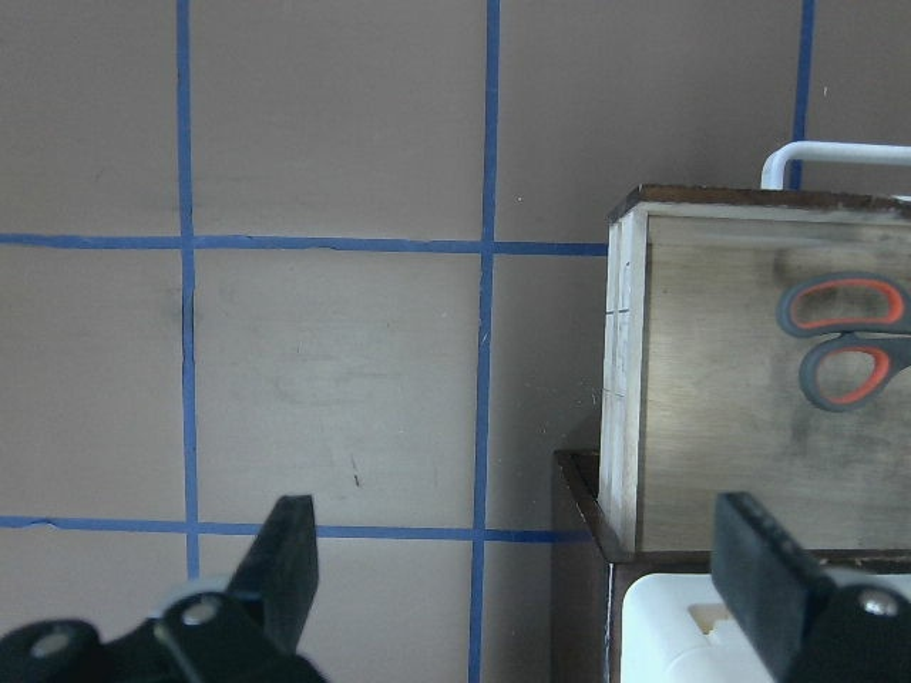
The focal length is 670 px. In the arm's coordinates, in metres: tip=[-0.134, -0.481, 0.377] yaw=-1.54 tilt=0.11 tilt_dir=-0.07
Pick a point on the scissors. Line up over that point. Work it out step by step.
Scissors: pixel (890, 352)
Going straight down, the gripper lands at: (487, 343)
Gap right in the picture ≈ 0.248 m
Gap up in the picture ≈ 0.003 m
Picture right, in the arm's axes = (cos(yaw), sin(yaw)) = (cos(-1.54), sin(-1.54)) = (0.031, -1.000)
Picture up, in the arm's axes = (-sin(yaw), cos(yaw)) = (1.000, 0.031)
Move = gap right × picture right + gap up × picture up = 0.248 × (0.031, -1.000) + 0.003 × (1.000, 0.031) = (0.011, -0.248) m
New position = tip + move = (-0.134, -0.481) + (0.011, -0.248) = (-0.123, -0.729) m
Length of the move = √(0.011² + (-0.248)²) = 0.248 m
Already lined up (within 0.02 m)? 0.248 ≥ 0.02, so no
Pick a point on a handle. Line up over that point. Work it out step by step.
Handle: pixel (799, 292)
Going straight down, the gripper lands at: (487, 343)
Gap right in the picture ≈ 0.192 m
Gap up in the picture ≈ 0.041 m
Picture right, in the arm's axes = (cos(yaw), sin(yaw)) = (cos(-1.54), sin(-1.54)) = (0.031, -1.000)
Picture up, in the arm's axes = (-sin(yaw), cos(yaw)) = (1.000, 0.031)
Move = gap right × picture right + gap up × picture up = 0.192 × (0.031, -1.000) + 0.041 × (1.000, 0.031) = (0.047, -0.191) m
New position = tip + move = (-0.134, -0.481) + (0.047, -0.191) = (-0.087, -0.672) m
Length of the move = √(0.047² + (-0.191)²) = 0.197 m
Already lined up (within 0.02 m)? 0.197 ≥ 0.02, so no
